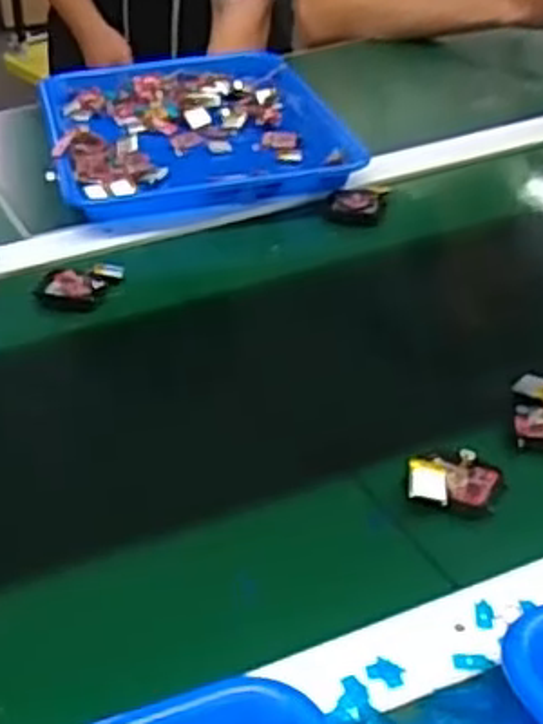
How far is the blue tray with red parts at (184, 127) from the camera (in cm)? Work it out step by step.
Opposite edges: (53, 169), (354, 133)
Real size ≈ 26.9 cm
Apparent size = sqrt((354 - 53)^2 + (169 - 133)^2) = 303 px
Focal length ≈ 1010 px
Distance = focal length * real size / apparent size = 1010 * 26.9 / 303 = 89.7 cm
